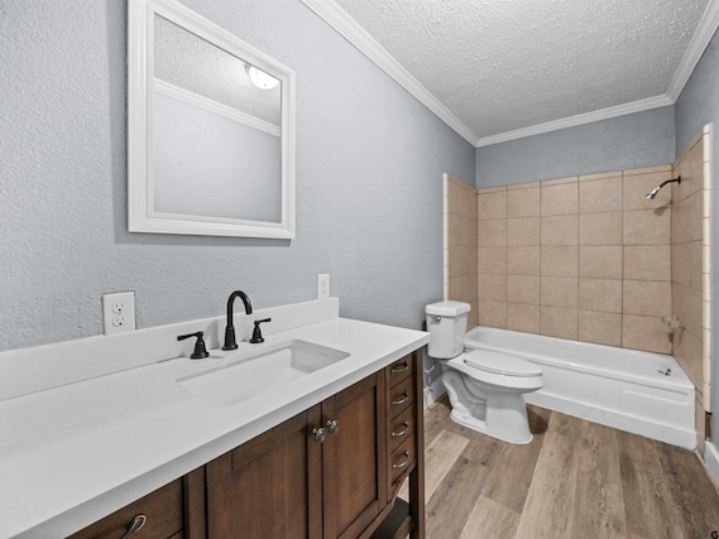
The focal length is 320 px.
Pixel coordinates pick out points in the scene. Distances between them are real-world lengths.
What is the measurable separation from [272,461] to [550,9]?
2.21 m

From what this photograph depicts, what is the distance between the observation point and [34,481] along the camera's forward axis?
42 cm

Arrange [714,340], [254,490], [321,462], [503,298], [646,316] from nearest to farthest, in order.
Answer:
[254,490]
[321,462]
[714,340]
[646,316]
[503,298]

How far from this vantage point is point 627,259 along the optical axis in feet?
8.79

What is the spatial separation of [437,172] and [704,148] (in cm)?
150

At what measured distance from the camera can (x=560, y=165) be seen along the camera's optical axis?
2.93 m

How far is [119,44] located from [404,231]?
5.49ft

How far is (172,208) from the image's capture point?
1.00 metres

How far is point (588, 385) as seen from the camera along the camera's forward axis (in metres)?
2.33

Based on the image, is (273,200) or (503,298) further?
(503,298)

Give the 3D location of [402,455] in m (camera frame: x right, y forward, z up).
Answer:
(0.16, 1.19, -0.69)

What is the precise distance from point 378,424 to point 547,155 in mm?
2986

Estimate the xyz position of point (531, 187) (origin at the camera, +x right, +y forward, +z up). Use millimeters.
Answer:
(1613, 3062, 775)

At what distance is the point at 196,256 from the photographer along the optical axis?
1.06 metres

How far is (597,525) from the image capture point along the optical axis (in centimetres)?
143

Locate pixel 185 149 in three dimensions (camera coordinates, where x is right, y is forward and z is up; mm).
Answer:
(-582, 1037, 399)

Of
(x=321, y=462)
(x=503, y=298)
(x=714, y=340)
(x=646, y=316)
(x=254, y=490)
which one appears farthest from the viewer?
(x=503, y=298)

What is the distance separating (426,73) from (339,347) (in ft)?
6.29

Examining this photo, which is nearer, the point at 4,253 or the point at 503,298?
the point at 4,253

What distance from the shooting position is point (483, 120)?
9.36 feet

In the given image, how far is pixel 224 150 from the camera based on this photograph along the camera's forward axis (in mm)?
1155

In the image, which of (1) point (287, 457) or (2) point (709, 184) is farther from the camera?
(2) point (709, 184)

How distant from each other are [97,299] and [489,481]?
1927 millimetres
